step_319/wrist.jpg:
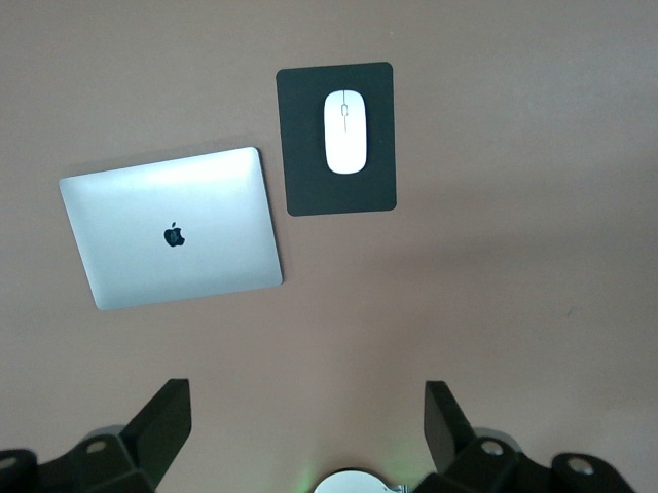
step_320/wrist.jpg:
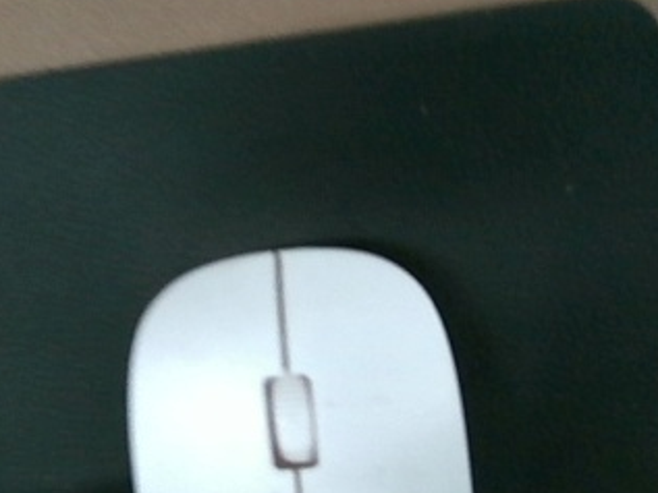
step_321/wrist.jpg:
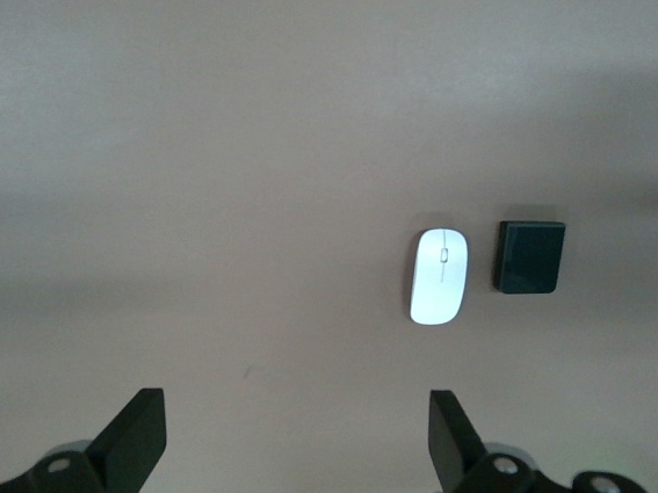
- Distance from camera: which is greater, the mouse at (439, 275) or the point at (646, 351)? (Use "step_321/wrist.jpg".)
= point at (646, 351)
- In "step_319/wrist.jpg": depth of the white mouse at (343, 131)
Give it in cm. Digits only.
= 55.8
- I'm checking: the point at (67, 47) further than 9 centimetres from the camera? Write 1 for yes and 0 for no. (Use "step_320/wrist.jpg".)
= 1
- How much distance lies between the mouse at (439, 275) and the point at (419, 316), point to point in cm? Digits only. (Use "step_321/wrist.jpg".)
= 5.3
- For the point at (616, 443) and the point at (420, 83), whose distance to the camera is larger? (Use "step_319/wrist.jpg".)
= point at (616, 443)
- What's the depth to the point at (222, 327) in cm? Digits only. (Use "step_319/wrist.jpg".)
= 64.7
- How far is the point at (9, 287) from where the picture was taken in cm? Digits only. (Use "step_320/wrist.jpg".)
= 15.4
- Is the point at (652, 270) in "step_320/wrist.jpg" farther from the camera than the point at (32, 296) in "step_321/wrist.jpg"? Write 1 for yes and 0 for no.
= 0
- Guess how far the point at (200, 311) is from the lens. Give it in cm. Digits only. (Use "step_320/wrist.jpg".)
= 13.7
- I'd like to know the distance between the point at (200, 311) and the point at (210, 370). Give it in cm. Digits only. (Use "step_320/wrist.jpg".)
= 1.0
